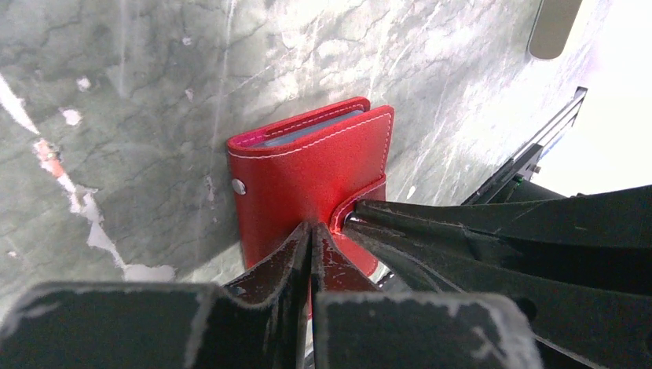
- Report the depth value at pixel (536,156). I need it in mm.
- Roughly 444 mm.
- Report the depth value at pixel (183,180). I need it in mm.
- Roughly 114 mm.
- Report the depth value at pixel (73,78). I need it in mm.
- Roughly 82 mm.
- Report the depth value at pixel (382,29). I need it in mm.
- Roughly 151 mm.
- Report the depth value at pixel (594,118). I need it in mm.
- Roughly 558 mm.
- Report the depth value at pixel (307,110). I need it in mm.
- Roughly 140 mm.
